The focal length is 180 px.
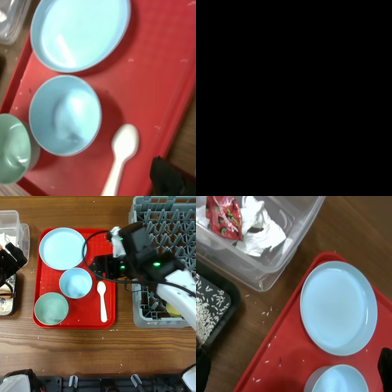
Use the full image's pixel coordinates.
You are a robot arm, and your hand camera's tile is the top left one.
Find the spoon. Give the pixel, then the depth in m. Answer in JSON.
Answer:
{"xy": [121, 155], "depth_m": 0.271}

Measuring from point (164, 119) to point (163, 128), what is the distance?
1.3 centimetres

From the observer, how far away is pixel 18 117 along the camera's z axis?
34.1 cm

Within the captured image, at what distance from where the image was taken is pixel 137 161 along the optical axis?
0.882ft

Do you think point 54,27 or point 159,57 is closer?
point 159,57

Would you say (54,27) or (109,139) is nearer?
(109,139)

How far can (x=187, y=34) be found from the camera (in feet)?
0.895

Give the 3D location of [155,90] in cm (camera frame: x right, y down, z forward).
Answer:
(8.1, -1.0, 27.5)

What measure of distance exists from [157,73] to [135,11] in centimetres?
10.8

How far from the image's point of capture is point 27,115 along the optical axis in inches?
13.20

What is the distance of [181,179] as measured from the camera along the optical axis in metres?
0.074

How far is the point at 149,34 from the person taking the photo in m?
0.288

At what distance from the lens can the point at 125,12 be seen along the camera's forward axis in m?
0.287

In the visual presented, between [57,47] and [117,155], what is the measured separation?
21.5cm

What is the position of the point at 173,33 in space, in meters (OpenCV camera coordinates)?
(0.108, -0.093, 0.278)

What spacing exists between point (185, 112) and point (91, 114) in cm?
13.2

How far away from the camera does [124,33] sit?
0.287 meters

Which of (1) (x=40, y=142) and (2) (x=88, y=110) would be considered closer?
(1) (x=40, y=142)
